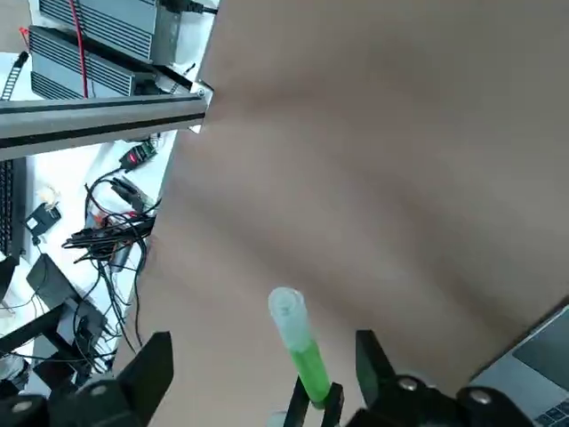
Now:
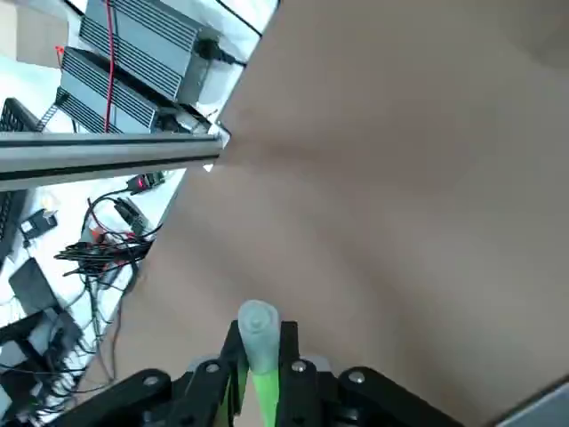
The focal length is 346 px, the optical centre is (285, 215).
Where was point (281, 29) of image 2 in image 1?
out of view
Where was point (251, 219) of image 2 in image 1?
[248, 175]
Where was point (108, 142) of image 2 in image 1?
[84, 106]
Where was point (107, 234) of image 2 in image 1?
[109, 217]
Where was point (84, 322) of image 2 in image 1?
[104, 308]
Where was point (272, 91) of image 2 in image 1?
[248, 34]
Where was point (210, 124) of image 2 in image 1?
[191, 83]
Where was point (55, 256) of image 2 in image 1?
[63, 245]
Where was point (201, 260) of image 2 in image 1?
[205, 226]
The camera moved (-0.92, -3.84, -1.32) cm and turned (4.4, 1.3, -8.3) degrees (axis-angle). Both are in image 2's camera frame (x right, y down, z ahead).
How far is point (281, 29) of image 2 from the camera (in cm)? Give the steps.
Match in image 1: out of view, so can't triangulate
Depth by eye ~ 50.0 cm
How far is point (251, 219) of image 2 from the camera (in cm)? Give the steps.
Match in image 1: (248, 175)
Lens distortion: small
Corrected for the turn = (248, 175) rotated by (-4.4, -1.3, 8.3) degrees = (245, 196)
Parallax in y = 196 - 219 = -23 px
Pixels from centre = 196 - 215 = -19 px
Depth = (focal length * move down - pixels from centre * move ahead) / parallax = (346 * (-3.84) - (-19) * (-1.32)) / (-23) = (-1328.64 - 25.08) / (-23) = -1353.72 / (-23) = 58.9 cm
